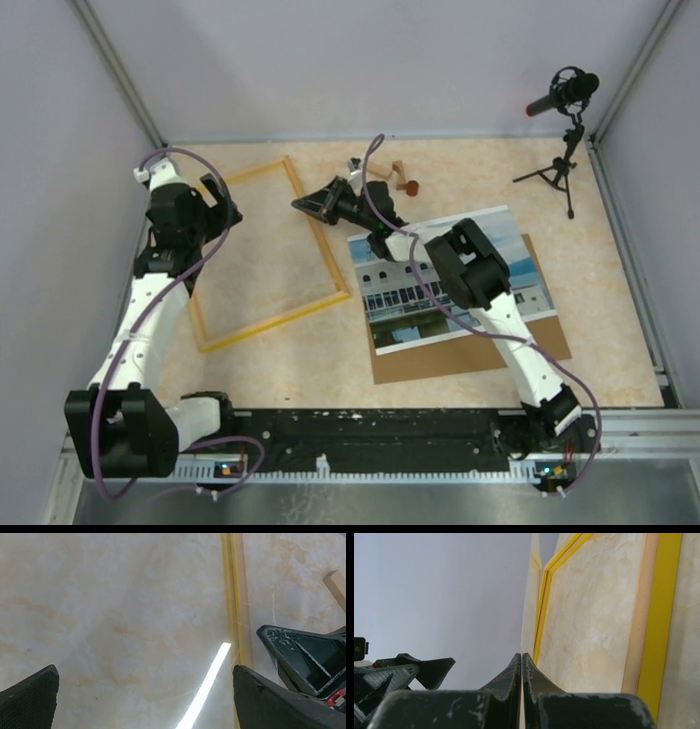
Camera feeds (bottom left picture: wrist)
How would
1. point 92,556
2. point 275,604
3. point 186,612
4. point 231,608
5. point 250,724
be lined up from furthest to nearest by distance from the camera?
point 275,604 > point 231,608 > point 186,612 > point 92,556 > point 250,724

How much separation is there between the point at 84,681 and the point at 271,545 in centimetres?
33.8

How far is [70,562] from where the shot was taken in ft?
1.102

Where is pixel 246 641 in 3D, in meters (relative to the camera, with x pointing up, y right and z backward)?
(-0.014, 0.098, -0.414)

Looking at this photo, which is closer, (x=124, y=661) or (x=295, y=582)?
(x=124, y=661)

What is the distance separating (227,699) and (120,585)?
0.198 meters

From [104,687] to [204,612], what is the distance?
6.34 inches

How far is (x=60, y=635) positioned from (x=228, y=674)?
8.50 inches

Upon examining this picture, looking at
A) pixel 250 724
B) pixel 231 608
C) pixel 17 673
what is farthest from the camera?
pixel 231 608

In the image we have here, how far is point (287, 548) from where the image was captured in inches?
18.70

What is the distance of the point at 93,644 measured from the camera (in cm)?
33.1

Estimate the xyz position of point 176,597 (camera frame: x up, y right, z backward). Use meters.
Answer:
(0.042, 0.002, -0.383)

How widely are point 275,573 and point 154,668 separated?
23.8cm

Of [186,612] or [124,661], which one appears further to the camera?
[186,612]

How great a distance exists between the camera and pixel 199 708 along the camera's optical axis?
36.9 cm

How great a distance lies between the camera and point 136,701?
0.339 meters

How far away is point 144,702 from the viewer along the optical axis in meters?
0.342

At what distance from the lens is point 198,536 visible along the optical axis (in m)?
0.414

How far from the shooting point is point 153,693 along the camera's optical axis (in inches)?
13.74

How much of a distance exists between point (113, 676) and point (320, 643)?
22.0 centimetres

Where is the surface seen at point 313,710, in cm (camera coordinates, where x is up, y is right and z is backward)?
(-2.4, 4.3, -9.4)

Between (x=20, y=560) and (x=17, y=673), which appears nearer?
(x=17, y=673)

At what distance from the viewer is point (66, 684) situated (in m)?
0.311
